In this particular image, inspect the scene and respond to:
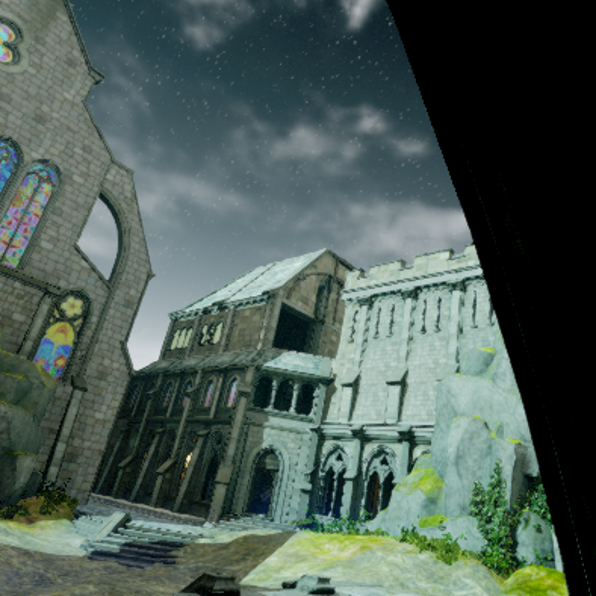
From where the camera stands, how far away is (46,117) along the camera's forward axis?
30.2 m

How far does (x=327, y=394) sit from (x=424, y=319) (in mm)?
7798

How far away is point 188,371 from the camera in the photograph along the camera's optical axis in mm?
35963

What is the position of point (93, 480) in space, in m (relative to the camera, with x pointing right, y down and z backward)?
(-11.42, 10.34, -29.07)

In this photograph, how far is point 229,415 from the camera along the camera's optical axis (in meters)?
31.0

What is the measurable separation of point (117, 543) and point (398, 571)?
425 inches

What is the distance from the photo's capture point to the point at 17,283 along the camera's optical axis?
90.8ft

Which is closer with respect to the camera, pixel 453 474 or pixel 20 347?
pixel 453 474

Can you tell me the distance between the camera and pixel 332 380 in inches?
1218

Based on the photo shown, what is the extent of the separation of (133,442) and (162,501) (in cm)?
703

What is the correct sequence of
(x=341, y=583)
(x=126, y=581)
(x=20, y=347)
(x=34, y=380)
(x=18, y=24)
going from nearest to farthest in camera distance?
(x=341, y=583) < (x=126, y=581) < (x=34, y=380) < (x=20, y=347) < (x=18, y=24)

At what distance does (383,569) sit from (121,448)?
26.9m

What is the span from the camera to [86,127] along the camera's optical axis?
31846mm

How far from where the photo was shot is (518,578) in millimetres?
6160

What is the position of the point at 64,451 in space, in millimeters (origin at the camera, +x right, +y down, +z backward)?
(-12103, 8079, -27111)

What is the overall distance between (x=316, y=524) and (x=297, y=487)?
7.49ft

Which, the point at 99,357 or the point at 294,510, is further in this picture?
the point at 99,357

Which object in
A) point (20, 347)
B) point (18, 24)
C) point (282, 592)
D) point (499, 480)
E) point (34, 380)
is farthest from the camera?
point (18, 24)

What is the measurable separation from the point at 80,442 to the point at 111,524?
954cm

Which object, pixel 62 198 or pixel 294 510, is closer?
pixel 294 510

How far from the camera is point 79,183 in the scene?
30999 mm

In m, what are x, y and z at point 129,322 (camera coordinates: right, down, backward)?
(-10.41, 1.57, -31.84)

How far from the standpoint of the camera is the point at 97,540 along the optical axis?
63.9 feet
